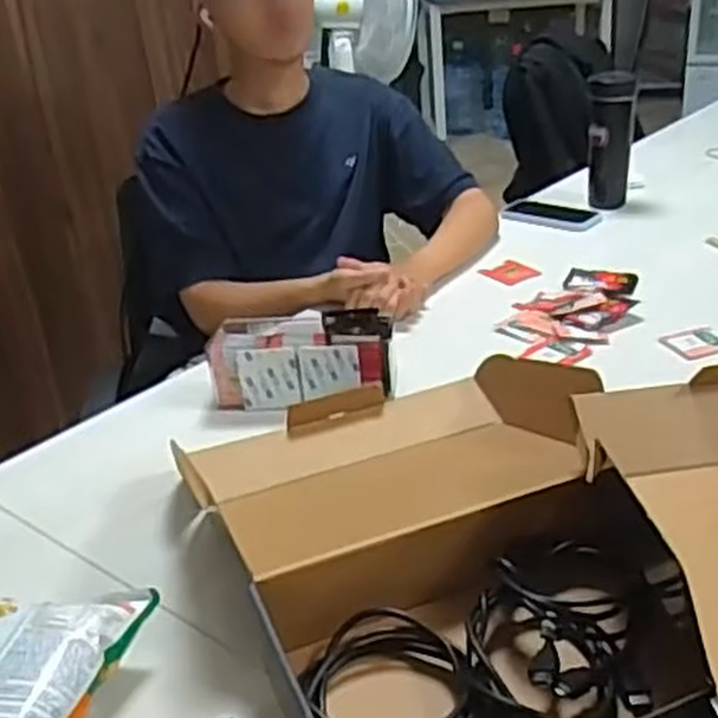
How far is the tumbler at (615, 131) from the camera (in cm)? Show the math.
Edge pixels: (612, 69), (611, 210)
Physical size ≈ 23.8 cm
Size in pixels = √((612 - 611)² + (210 - 69)²) = 141 px
Focal length ≈ 910 px
Distance from the camera = focal length · physical size / size in pixels = 910 · 23.8 / 141 = 153.6 cm
